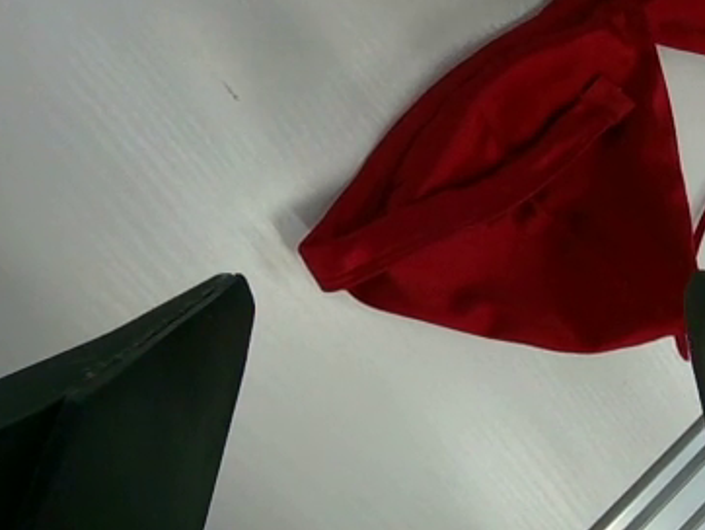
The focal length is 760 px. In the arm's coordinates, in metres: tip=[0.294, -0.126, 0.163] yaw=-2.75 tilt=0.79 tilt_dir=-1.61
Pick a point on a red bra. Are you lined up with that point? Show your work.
Red bra: at (517, 213)
Spot straight below the gripper: (313, 185)
Error right in the image ~ 0.079 m
Error up in the image ~ -0.014 m
Image right, in the arm's axes = (cos(yaw), sin(yaw)) = (cos(-2.75), sin(-2.75)) = (-0.924, -0.382)
Image up, in the arm's axes = (-sin(yaw), cos(yaw)) = (0.382, -0.924)
Move = error right * image right + error up * image up = 0.079 * (-0.924, -0.382) + (-0.014) * (0.382, -0.924) = (-0.078, -0.017) m
Target = tip + move = (0.294, -0.126) + (-0.078, -0.017) = (0.216, -0.143) m
Distance to move = sqrt((-0.078)**2 + (-0.017)**2) = 0.080 m
Lined up (within 0.02 m)? 0.080 >= 0.02, so no
